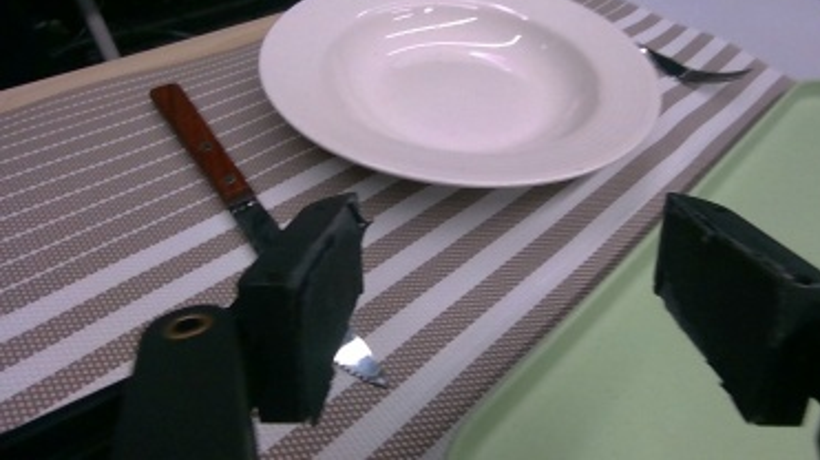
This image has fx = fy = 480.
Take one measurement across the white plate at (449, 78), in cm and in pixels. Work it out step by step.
Actual size ≈ 20.4 cm
Edge pixels: (259, 63), (658, 96)
Size in the image = √((658 - 259)² + (96 - 63)²) = 400 px
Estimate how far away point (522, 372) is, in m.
0.166
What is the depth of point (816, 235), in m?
0.238
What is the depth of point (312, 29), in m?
0.270
